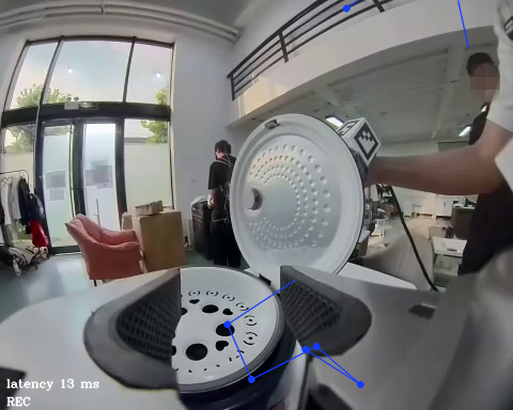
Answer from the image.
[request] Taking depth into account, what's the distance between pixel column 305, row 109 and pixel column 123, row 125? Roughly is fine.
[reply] Approximately 3.8 m
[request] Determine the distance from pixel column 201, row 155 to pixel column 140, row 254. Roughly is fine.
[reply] Approximately 2.3 m
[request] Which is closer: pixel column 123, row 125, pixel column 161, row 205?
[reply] Pixel column 161, row 205
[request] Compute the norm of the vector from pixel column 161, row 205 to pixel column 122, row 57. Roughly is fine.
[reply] Approximately 3.5 m
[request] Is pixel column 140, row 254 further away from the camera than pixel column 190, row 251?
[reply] No
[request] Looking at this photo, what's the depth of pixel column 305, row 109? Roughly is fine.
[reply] Approximately 3.2 m
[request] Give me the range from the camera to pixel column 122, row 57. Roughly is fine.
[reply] Approximately 1.8 m
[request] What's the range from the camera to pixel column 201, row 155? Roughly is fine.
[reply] Approximately 3.1 m
